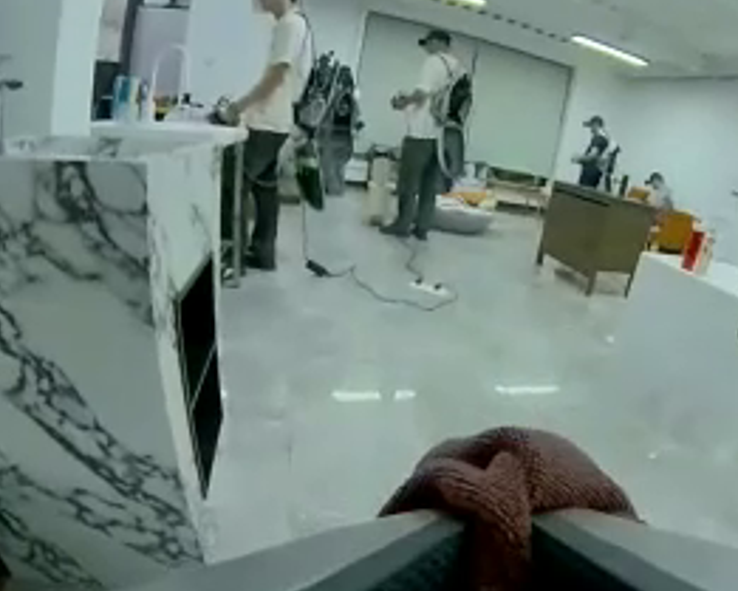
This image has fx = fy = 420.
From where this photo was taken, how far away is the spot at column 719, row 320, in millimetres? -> 1291 mm
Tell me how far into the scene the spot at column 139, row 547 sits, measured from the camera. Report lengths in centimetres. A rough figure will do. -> 73 cm
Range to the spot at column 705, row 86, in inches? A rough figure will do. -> 173 in
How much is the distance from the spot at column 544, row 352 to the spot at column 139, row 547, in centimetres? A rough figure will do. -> 178 cm
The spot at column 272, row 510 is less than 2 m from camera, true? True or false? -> true
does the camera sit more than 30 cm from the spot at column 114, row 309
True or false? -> true
